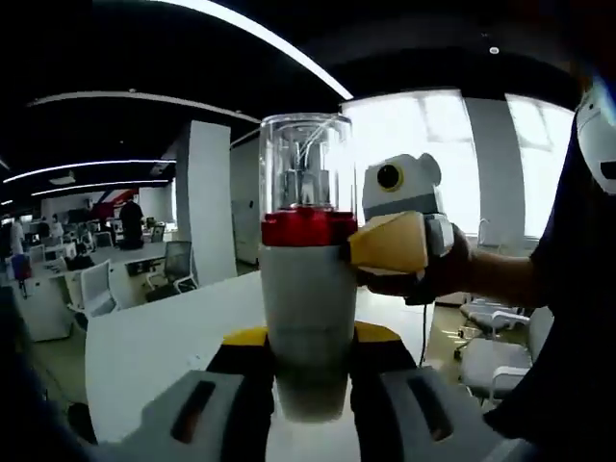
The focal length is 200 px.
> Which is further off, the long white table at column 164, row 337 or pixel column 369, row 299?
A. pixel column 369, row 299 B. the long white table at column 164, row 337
A. pixel column 369, row 299
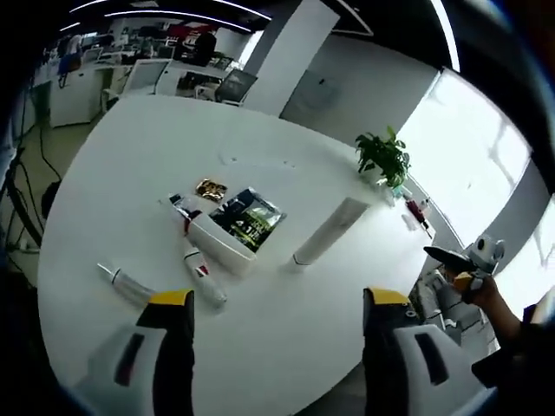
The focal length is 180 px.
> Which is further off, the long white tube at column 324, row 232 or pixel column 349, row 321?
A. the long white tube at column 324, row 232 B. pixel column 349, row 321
B. pixel column 349, row 321
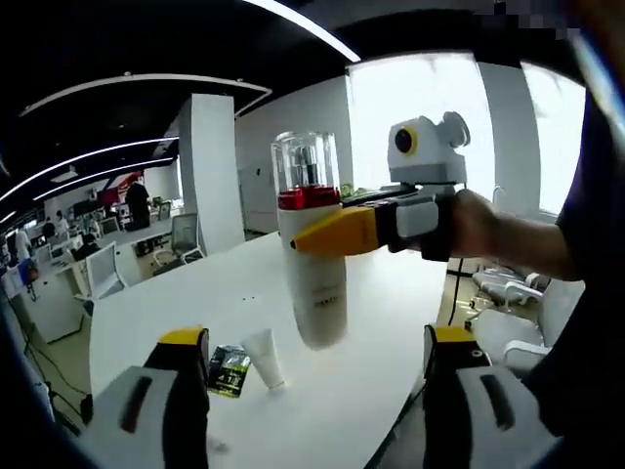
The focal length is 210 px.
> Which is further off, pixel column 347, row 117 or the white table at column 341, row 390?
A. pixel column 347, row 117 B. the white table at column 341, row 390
A. pixel column 347, row 117
